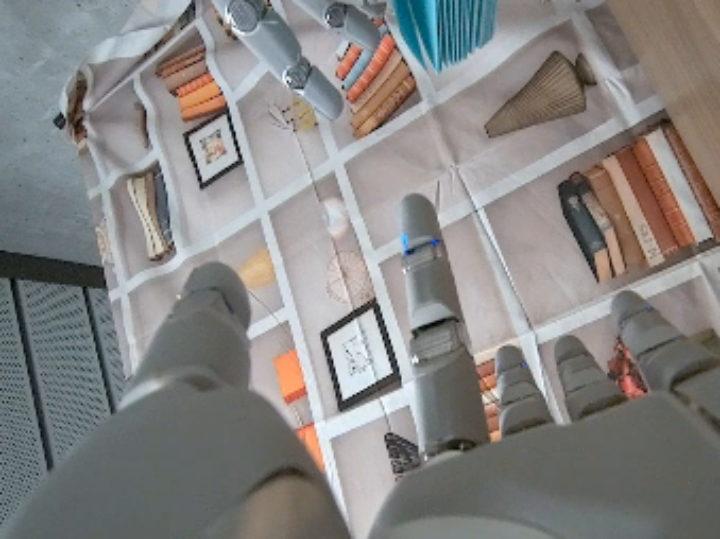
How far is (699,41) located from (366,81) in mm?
443

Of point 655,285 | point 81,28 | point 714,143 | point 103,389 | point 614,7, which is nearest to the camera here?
point 714,143

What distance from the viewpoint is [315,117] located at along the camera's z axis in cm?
73.7

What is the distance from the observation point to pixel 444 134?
2.035 feet

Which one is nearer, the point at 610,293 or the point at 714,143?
the point at 714,143

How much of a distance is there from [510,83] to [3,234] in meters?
1.442

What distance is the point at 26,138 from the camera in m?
1.217

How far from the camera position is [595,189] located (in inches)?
19.93

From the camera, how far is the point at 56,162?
1304mm

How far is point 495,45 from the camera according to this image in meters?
0.600

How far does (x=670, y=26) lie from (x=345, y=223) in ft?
1.401

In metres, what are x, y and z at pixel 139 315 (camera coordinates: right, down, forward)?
(-0.353, 0.074, 0.850)

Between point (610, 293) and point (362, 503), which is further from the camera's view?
point (362, 503)

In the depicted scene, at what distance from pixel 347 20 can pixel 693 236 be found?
409 millimetres

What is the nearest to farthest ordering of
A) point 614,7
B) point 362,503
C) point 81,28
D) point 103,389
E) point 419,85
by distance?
point 614,7, point 362,503, point 419,85, point 81,28, point 103,389

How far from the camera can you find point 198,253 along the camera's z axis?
806 mm

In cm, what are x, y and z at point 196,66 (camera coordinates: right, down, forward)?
(-26.5, -31.1, 89.3)

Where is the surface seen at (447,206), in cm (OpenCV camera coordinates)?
(11.5, -7.2, 59.9)

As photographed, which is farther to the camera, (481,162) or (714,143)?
(481,162)

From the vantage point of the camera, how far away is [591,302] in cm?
48.5

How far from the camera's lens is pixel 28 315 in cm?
148.6

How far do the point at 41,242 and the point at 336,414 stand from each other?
4.253ft

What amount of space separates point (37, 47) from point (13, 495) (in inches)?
35.84
